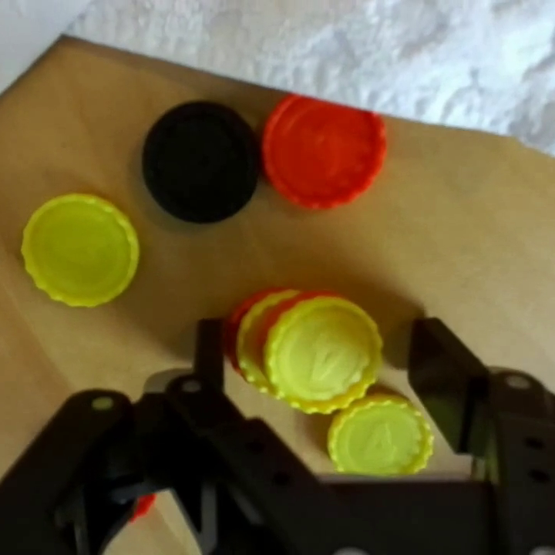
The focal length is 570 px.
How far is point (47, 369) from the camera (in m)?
0.173
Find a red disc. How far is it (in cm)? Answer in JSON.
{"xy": [324, 152], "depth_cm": 14.7}
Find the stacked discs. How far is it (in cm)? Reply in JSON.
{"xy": [326, 355], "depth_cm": 14.8}
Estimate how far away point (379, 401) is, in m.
0.169
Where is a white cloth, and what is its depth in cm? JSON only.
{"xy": [377, 62], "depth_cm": 12.6}
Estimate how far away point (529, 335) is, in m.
0.166
